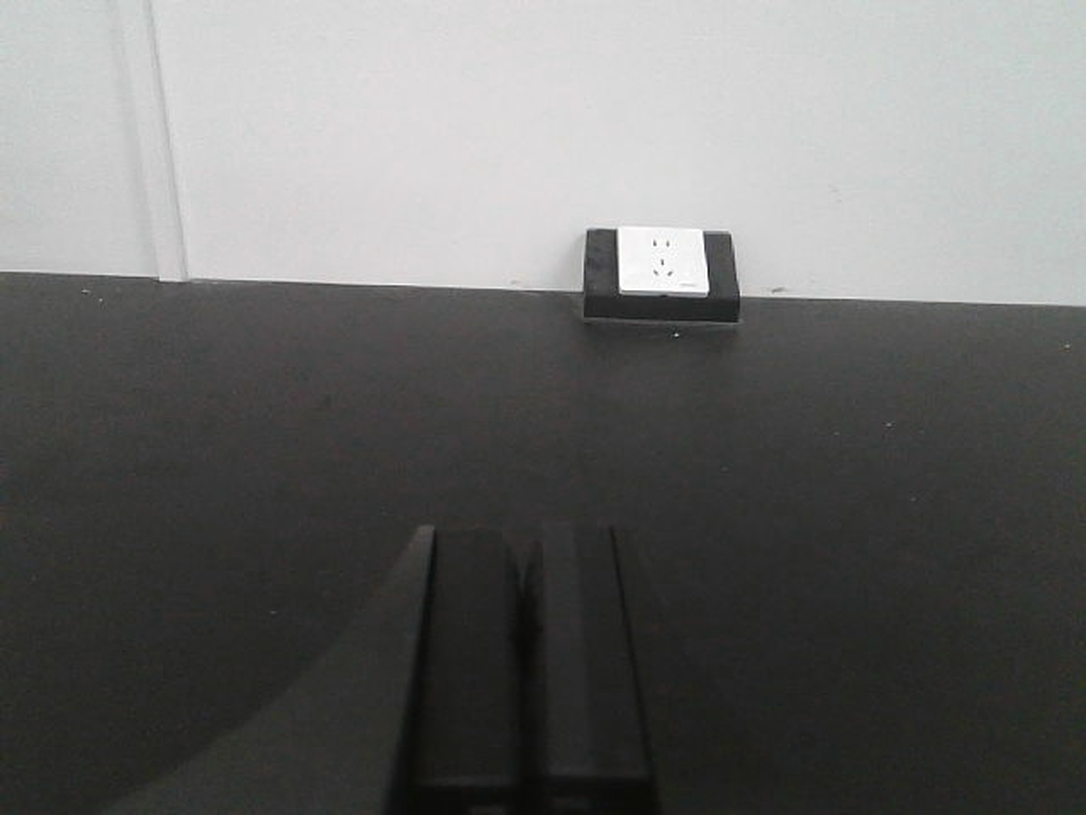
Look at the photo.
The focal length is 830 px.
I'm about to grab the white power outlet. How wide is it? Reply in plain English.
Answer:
It's about 0.086 m across.
